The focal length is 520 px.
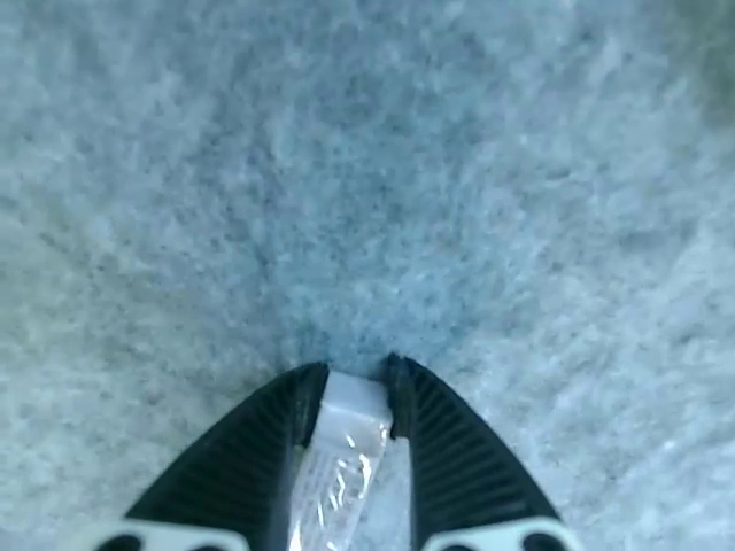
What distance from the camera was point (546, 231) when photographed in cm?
10.5

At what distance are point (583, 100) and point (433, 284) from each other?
0.04 meters

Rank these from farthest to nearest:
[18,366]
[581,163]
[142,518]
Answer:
[18,366]
[581,163]
[142,518]

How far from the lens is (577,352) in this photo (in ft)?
0.38

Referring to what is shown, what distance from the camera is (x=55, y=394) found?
12.4 cm

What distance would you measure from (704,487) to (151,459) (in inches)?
5.55

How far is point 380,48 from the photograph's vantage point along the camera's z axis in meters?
0.09

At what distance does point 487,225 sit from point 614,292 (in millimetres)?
32

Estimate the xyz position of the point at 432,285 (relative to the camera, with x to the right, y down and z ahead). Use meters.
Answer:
(0.011, 0.002, 0.111)

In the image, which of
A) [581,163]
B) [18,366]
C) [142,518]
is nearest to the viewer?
[142,518]

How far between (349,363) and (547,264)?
4.8 cm

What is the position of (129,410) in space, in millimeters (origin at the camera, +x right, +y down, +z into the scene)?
(-61, 32, 125)

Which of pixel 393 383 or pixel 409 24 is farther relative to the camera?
pixel 393 383

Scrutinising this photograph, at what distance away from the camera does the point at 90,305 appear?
4.50 inches

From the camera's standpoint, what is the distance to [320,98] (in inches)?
3.78

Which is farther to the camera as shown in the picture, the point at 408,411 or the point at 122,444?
the point at 122,444

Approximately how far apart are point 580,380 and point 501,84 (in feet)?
0.23

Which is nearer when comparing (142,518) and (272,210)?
(142,518)

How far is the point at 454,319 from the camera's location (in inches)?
4.48

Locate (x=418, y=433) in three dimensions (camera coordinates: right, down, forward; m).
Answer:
(0.007, 0.030, 0.099)

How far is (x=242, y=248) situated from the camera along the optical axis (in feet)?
0.35

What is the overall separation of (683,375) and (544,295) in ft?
0.13

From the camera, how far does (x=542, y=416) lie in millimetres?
124
